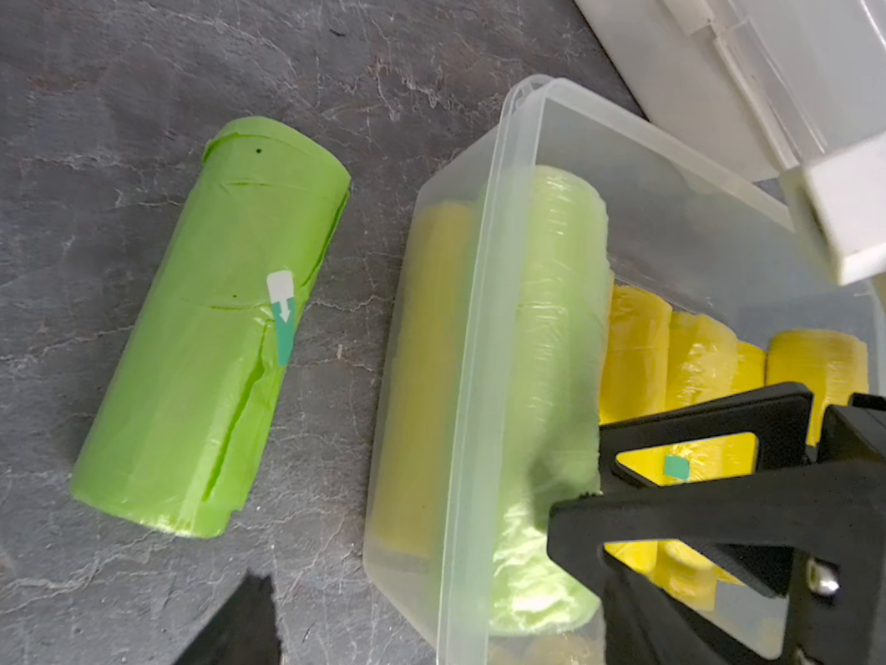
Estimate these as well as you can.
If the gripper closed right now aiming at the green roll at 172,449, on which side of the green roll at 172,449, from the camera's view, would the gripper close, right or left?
right
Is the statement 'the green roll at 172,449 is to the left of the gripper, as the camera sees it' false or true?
true
